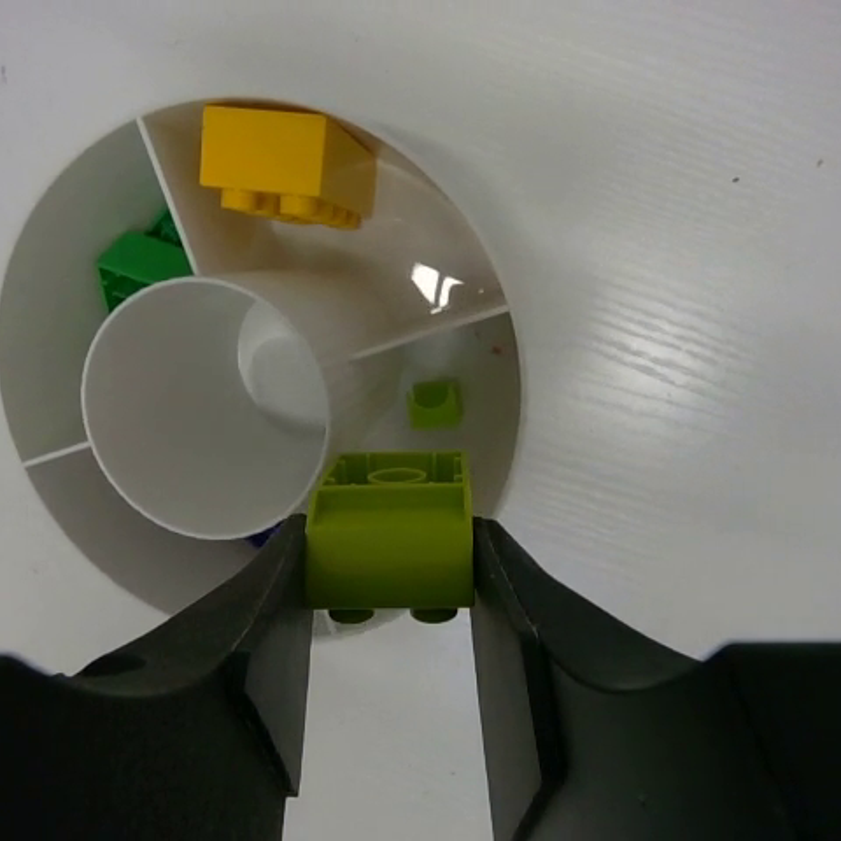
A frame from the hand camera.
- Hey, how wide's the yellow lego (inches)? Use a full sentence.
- The yellow lego is roughly 1.0 inches across.
